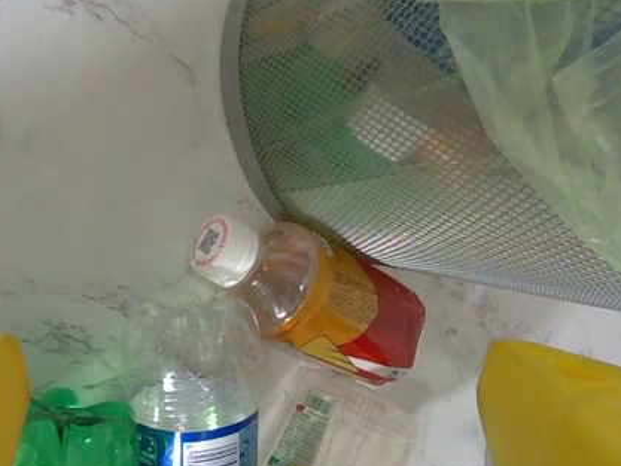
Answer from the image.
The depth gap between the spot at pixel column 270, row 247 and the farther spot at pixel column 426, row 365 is 14.9 centimetres.
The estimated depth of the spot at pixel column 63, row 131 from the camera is 24.2 centimetres.
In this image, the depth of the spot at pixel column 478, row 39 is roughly 17.3 centimetres.
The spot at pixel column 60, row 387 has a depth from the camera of 24.4 centimetres.
